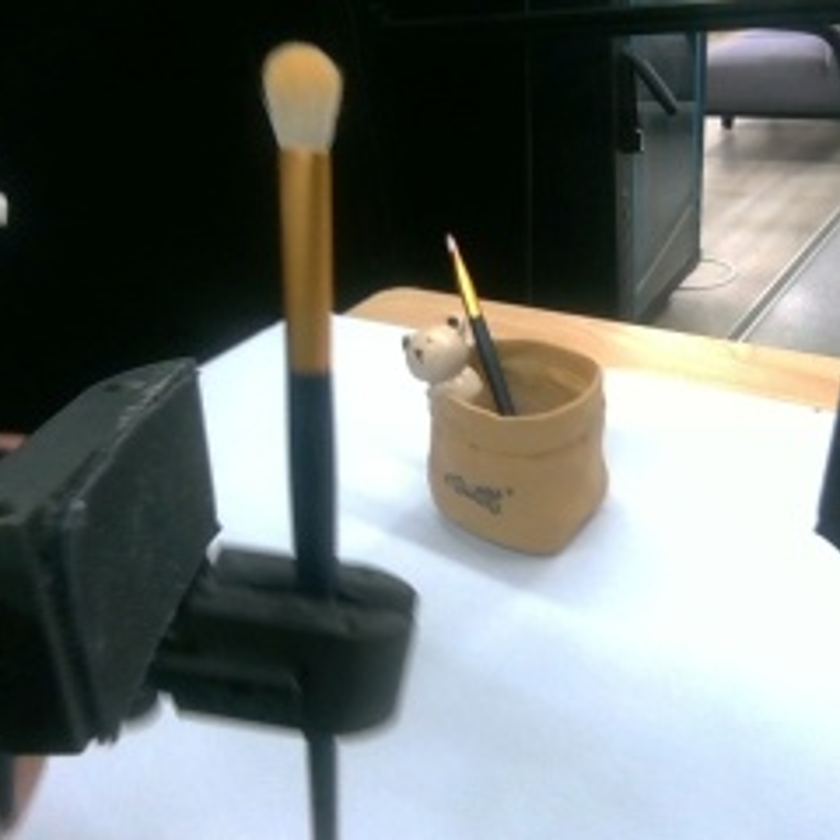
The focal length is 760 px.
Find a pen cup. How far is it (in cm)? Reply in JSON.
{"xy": [519, 477], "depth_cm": 32.2}
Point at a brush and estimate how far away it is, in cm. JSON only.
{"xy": [488, 362], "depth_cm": 35.5}
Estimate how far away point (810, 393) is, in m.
0.47
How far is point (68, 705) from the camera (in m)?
0.07
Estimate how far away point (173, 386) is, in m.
0.09
